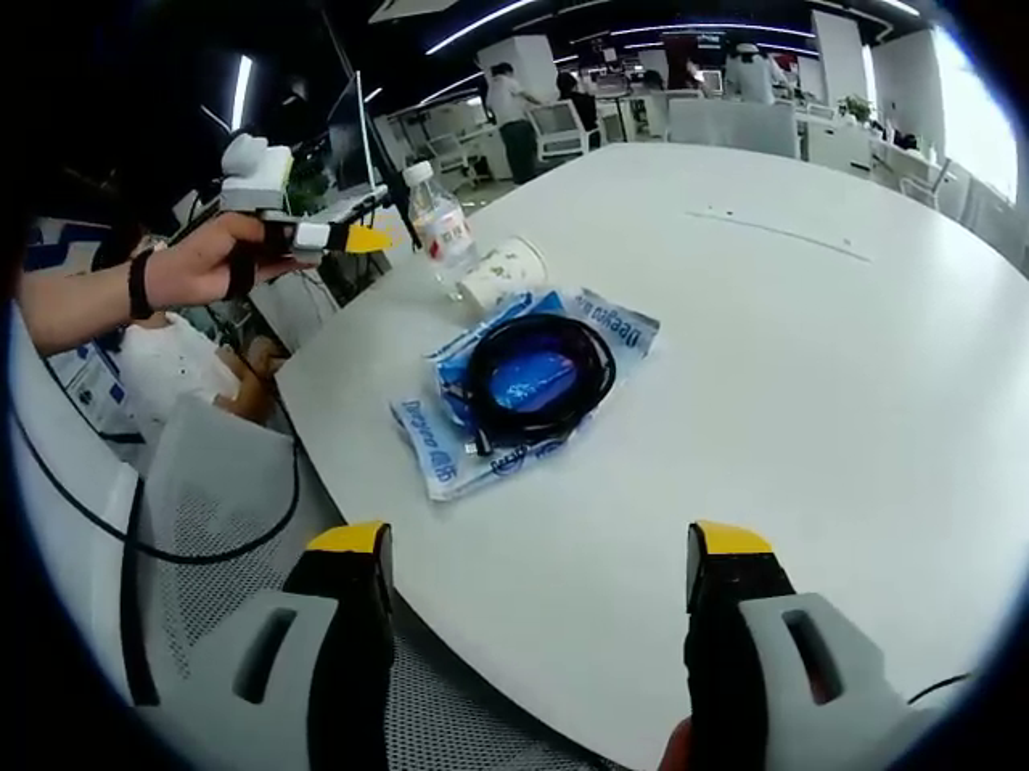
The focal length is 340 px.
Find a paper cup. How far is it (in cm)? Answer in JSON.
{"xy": [512, 269], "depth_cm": 33.2}
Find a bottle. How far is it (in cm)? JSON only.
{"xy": [438, 216], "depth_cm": 33.2}
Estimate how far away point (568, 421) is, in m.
0.228
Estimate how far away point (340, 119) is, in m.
0.473
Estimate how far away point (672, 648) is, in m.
0.123
